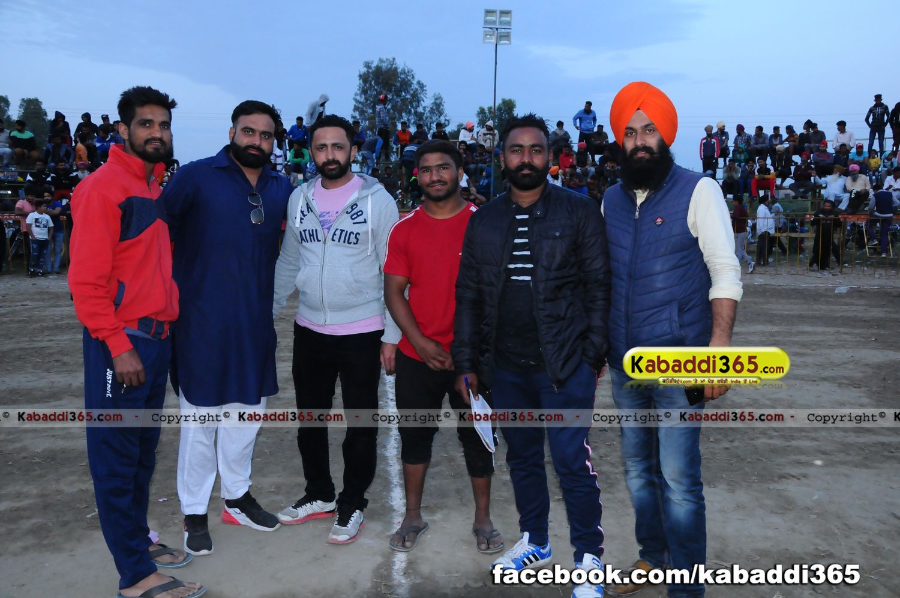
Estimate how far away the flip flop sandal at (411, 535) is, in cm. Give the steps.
Endpoints: (424, 521), (400, 552)
Physical size ≈ 16.1 cm
Size in pixels = √((424 - 400)² + (552 - 521)²) = 39 px
Focal length ≈ 770 px
Distance = focal length × physical size / size in pixels = 770 × 16.1 / 39 = 317.9 cm
